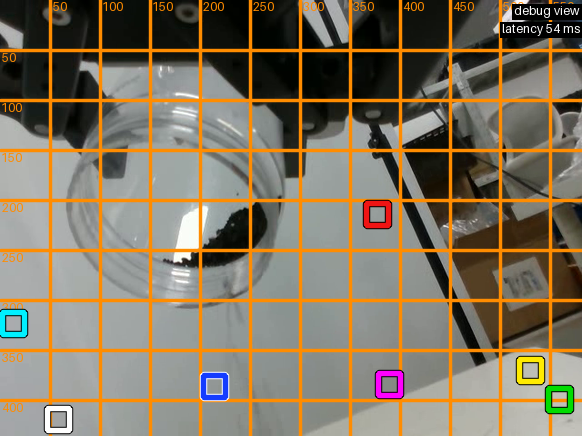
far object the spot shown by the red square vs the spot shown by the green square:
spot shown by the red square
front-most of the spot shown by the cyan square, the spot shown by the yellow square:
spot shown by the yellow square
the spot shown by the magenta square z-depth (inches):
40.9
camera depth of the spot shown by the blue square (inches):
39.5
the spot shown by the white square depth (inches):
37.7
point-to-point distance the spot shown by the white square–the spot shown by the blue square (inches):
10.6
